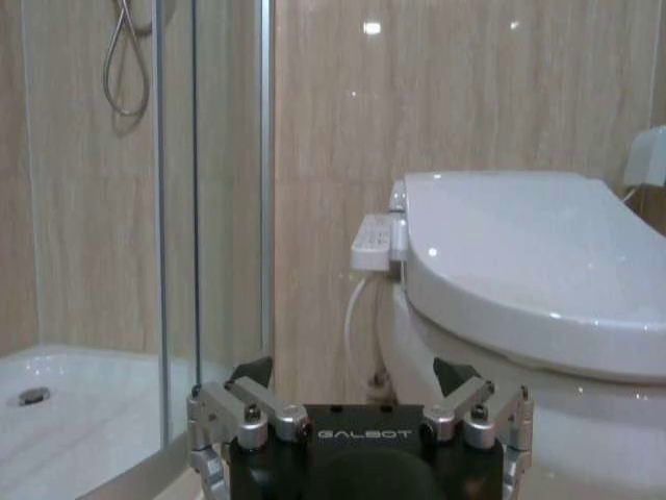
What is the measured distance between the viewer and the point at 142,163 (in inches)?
43.16

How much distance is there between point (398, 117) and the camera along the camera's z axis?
39.19 inches

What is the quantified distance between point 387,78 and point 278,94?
0.333 meters

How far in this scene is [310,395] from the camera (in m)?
1.080

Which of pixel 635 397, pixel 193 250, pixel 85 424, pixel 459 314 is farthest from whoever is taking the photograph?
pixel 85 424

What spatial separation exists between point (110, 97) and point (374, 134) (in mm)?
866

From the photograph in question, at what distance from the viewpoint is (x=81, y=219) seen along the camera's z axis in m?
1.132

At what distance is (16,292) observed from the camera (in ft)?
3.613

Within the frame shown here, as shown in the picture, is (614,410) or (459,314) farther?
(459,314)

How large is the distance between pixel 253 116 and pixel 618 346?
0.977 m

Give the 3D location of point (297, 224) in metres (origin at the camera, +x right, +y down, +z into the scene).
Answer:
(-0.126, -0.077, 1.054)

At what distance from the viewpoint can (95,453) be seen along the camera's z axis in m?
0.764

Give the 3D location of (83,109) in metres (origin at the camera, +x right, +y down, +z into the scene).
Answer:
(-0.843, -0.367, 1.105)

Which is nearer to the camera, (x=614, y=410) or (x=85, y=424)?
(x=614, y=410)

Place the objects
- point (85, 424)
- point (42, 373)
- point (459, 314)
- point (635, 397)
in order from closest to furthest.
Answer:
point (635, 397) < point (459, 314) < point (85, 424) < point (42, 373)

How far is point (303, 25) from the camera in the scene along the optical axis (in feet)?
3.312

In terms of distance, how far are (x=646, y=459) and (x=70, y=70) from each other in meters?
1.539

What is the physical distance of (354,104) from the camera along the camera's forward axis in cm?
100.8

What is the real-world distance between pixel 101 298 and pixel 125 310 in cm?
9.3

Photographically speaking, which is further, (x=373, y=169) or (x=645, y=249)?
(x=373, y=169)

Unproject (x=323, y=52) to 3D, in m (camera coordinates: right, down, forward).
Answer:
(-0.043, -0.461, 1.008)

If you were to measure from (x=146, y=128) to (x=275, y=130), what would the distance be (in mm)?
422

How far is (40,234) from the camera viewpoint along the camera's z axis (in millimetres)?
1151
